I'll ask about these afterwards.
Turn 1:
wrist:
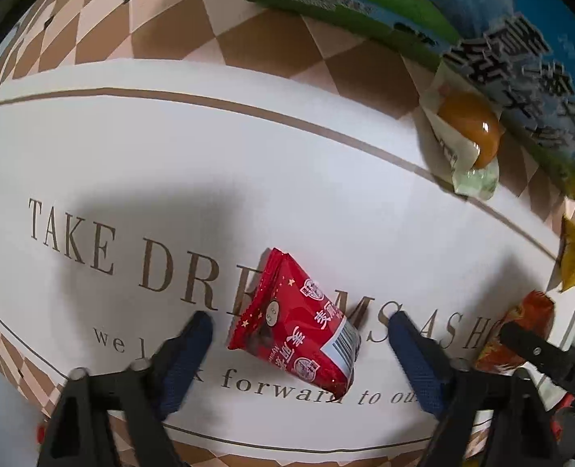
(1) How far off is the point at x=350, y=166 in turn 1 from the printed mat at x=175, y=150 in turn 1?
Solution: around 0.079 meters
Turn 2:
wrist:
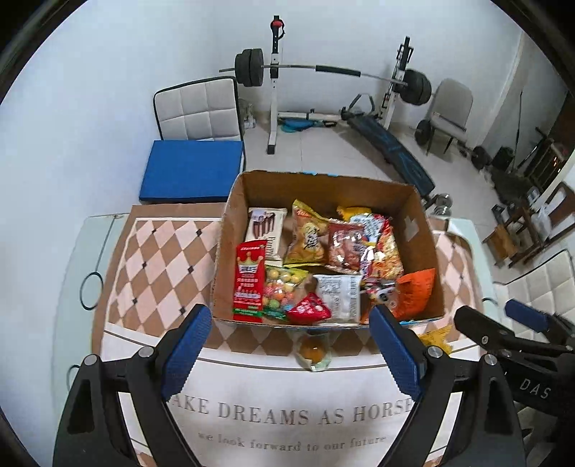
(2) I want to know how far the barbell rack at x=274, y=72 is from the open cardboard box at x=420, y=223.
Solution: around 1.482 meters
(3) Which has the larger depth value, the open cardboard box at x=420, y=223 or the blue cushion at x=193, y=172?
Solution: the blue cushion
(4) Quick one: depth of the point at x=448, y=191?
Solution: around 1.483 meters
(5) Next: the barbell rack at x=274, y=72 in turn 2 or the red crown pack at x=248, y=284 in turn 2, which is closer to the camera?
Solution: the red crown pack
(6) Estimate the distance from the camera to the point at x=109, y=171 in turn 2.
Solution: around 0.511 meters
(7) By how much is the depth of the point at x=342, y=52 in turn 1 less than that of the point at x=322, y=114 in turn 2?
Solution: 1.609 meters
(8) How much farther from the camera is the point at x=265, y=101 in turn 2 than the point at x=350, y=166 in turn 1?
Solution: 1.546 meters
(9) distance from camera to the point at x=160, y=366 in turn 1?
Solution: around 0.068 meters
